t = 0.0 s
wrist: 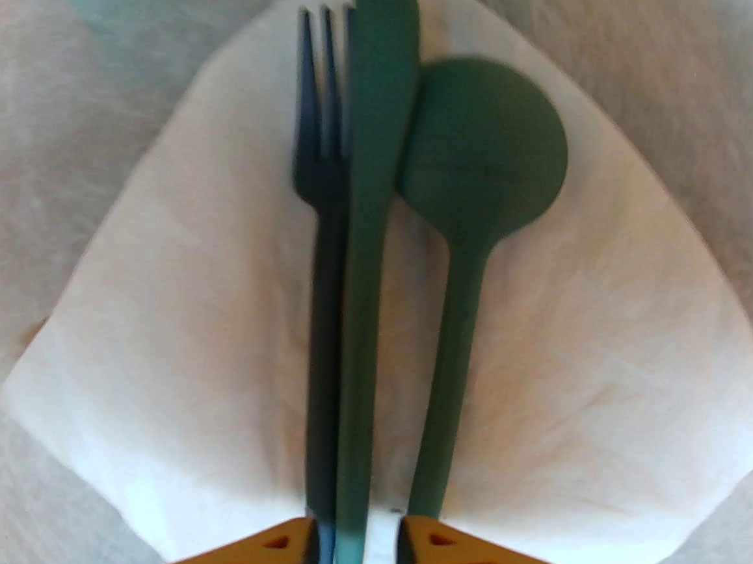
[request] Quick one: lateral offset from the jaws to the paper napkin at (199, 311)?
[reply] Left: 4.2 centimetres
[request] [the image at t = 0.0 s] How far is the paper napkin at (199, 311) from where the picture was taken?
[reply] 11.1 centimetres
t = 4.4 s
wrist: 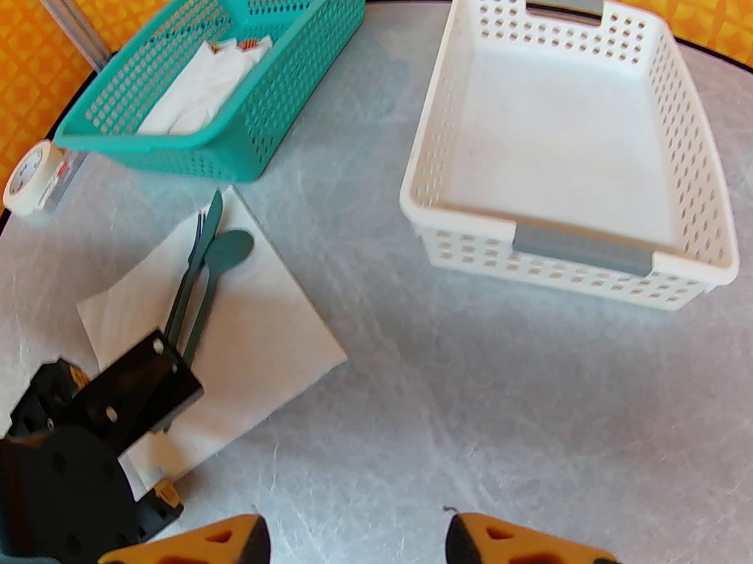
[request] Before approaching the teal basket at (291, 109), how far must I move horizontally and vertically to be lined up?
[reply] Left: 5.5 centimetres, up: 7.4 centimetres
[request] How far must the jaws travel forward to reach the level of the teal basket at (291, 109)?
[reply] 35.7 centimetres
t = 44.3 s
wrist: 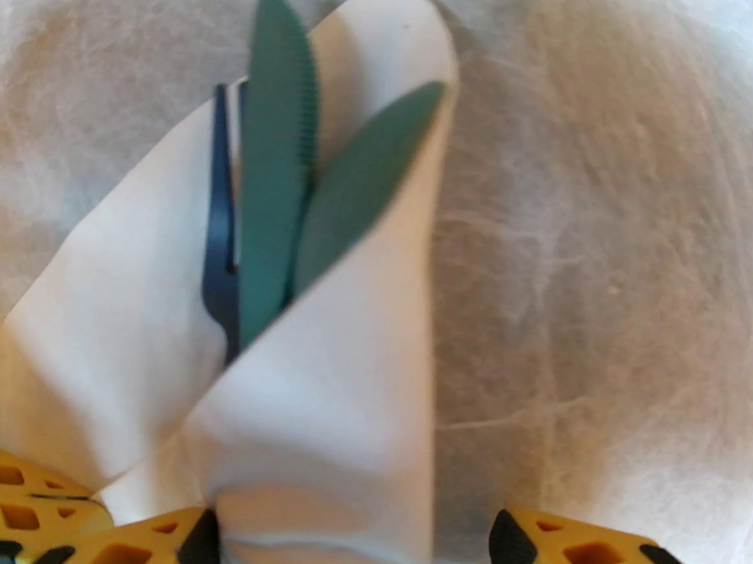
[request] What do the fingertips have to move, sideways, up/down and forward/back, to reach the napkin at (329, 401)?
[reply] Left: 0.5 centimetres, up: 3.8 centimetres, back: 0.1 centimetres
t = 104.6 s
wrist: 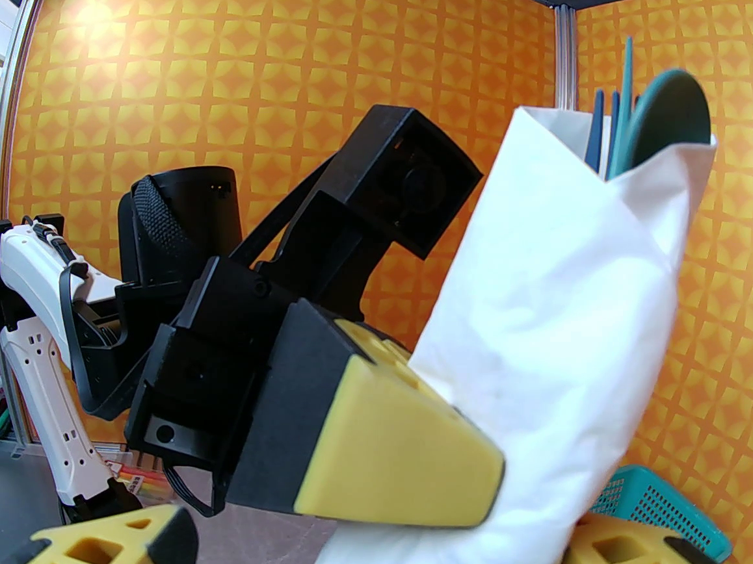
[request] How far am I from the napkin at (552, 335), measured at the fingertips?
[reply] 5.8 centimetres
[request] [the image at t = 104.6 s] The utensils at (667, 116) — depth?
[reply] 6.2 centimetres
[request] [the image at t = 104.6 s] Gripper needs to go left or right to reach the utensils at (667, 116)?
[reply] Right
